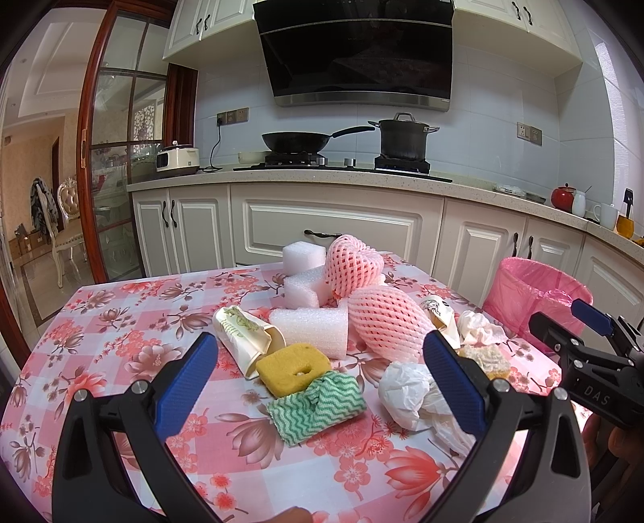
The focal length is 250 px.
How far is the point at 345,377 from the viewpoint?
201 mm

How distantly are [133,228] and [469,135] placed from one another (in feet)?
6.436

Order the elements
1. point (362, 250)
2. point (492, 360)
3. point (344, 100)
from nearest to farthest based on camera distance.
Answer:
1. point (492, 360)
2. point (362, 250)
3. point (344, 100)

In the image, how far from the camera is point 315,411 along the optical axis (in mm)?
181

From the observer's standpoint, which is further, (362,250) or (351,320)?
(362,250)

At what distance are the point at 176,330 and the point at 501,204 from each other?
82.3 cm

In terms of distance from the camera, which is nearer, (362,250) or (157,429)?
(157,429)

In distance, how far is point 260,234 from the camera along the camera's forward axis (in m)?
0.889

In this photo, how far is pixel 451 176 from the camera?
1077 millimetres

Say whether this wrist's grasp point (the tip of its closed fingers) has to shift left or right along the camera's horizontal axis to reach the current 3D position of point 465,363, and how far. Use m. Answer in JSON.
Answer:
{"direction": "right", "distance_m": 0.056}

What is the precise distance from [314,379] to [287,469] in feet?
0.294

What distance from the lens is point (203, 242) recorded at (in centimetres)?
99.9

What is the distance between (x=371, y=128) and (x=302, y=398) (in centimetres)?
94.9

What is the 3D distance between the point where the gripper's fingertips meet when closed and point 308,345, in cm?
14.2

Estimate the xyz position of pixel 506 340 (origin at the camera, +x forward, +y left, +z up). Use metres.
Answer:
(0.293, -0.289, -0.118)

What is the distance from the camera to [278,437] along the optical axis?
0.181 meters

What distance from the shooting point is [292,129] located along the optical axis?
1.247 meters

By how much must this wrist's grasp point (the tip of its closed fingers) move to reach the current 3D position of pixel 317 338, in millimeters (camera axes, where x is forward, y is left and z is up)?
(138, 3, -48)

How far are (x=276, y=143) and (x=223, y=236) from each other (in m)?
0.447

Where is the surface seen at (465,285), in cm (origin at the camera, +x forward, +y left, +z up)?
(71.8, -47.5, -6.8)

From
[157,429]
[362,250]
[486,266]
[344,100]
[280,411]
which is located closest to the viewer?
[157,429]

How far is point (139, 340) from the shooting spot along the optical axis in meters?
0.274

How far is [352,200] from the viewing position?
2.417ft

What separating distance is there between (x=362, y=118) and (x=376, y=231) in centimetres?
75.3

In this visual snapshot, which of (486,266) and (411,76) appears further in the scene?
(411,76)

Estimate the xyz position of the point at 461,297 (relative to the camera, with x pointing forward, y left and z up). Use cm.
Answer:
(41.8, -27.0, -6.3)

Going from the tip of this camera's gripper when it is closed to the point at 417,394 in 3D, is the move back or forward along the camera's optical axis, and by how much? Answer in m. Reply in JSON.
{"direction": "forward", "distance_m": 0.039}
